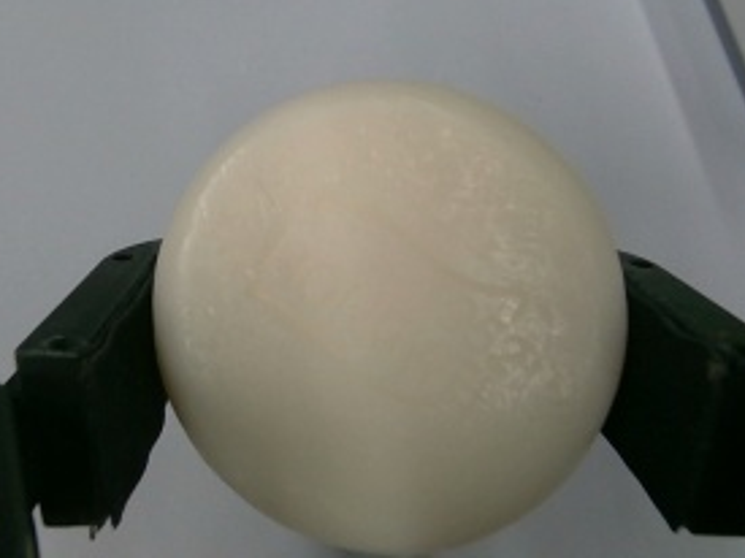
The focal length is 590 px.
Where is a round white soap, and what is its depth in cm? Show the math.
Location: (391, 293)
Opposite edges: (155, 319), (624, 319)
Apparent span = 624 - 155 = 469 px
Actual span: about 6.0 cm
Distance from the camera = focal length * actual span / apparent span = 590 * 6.0 / 469 = 7.5 cm
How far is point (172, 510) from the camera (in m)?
0.138
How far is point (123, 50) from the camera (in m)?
0.162
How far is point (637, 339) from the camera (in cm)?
7.9
